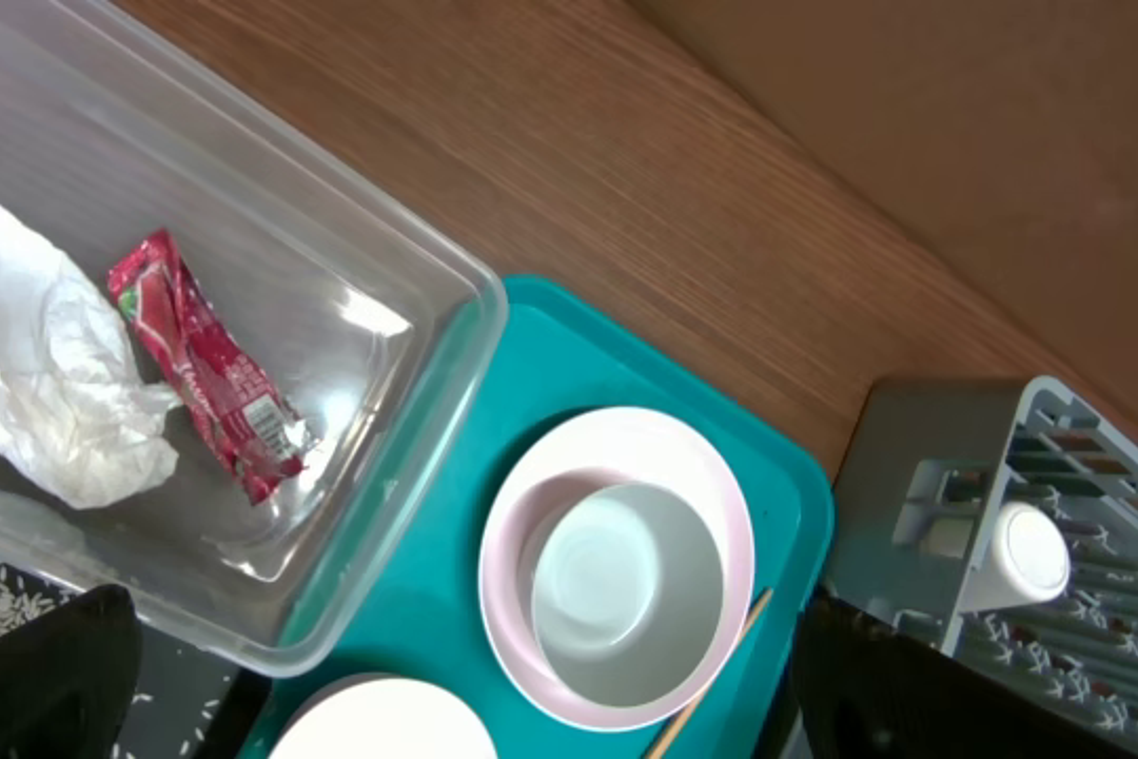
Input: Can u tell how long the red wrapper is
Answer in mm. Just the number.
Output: 127
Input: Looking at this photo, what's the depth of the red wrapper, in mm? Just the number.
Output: 338
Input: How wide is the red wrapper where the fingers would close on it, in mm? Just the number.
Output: 34
